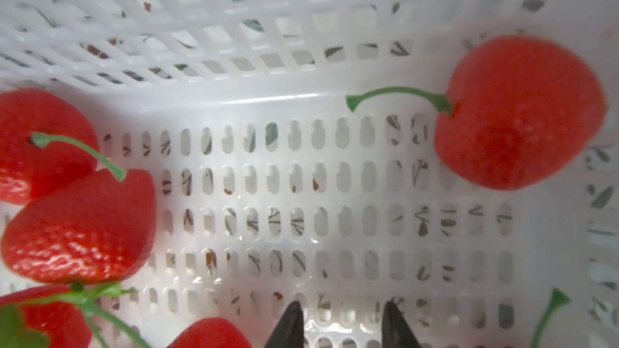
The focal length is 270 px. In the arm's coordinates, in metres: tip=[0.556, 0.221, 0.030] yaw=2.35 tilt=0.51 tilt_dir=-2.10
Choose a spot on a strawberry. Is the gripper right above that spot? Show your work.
Strawberry: at (52, 165)
Going straight down, the gripper lands at: (348, 308)
Gap right in the image ≈ -0.106 m
Gap up in the image ≈ 0.050 m
Image right, in the arm's axes = (cos(yaw), sin(yaw)) = (cos(2.35), sin(2.35)) = (-0.703, 0.711)
Image up, in the arm's axes = (-sin(yaw), cos(yaw)) = (-0.711, -0.703)
Move = gap right · image right + gap up · image up = -0.106 · (-0.703, 0.711) + 0.050 · (-0.711, -0.703) = (0.039, -0.111) m
Goal = tip + move = (0.556, 0.221) + (0.039, -0.111) = (0.595, 0.110) m
Length of the move = √(0.039² + (-0.111)²) = 0.118 m
Lined up (within 0.02 m)? 0.118 ≥ 0.02, so no
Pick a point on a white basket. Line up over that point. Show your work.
White basket: at (254, 24)
Going straight down, the gripper lands at: (348, 308)
Gap right in the image ≈ -0.022 m
Gap up in the image ≈ 0.085 m
Image right, in the arm's axes = (cos(yaw), sin(yaw)) = (cos(2.35), sin(2.35)) = (-0.703, 0.711)
Image up, in the arm's axes = (-sin(yaw), cos(yaw)) = (-0.711, -0.703)
Move = gap right · image right + gap up · image up = -0.022 · (-0.703, 0.711) + 0.085 · (-0.711, -0.703) = (-0.045, -0.075) m
Goal = tip + move = (0.556, 0.221) + (-0.045, -0.075) = (0.511, 0.146) m
Length of the move = √((-0.045)² + (-0.075)²) = 0.087 m
Lined up before the move (within 0.02 m)? 0.087 ≥ 0.02, so no
